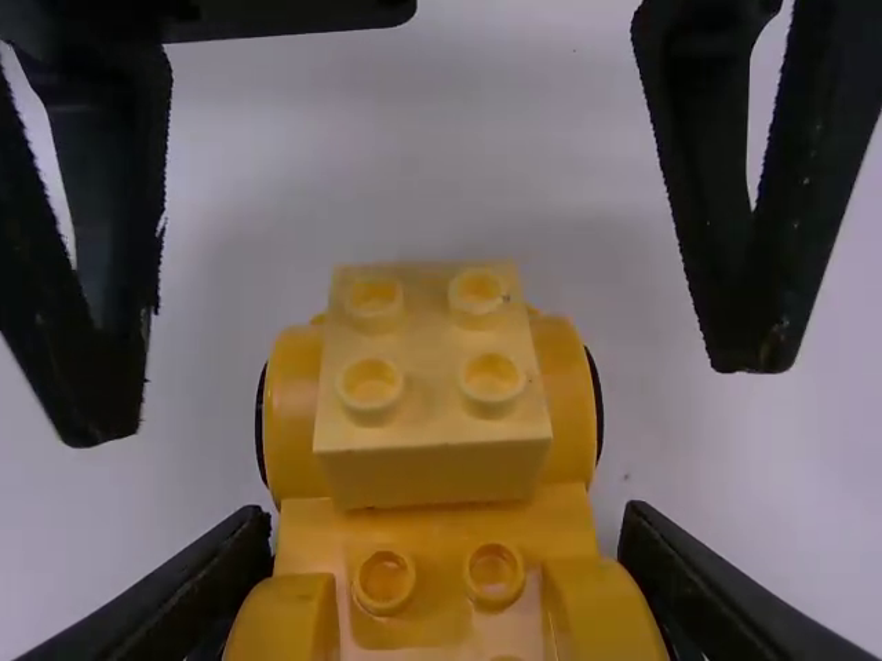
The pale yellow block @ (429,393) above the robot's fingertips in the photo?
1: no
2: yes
2
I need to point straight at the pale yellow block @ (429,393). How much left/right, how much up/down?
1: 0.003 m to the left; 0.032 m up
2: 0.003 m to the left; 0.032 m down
1
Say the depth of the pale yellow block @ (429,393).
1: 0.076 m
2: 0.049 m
1
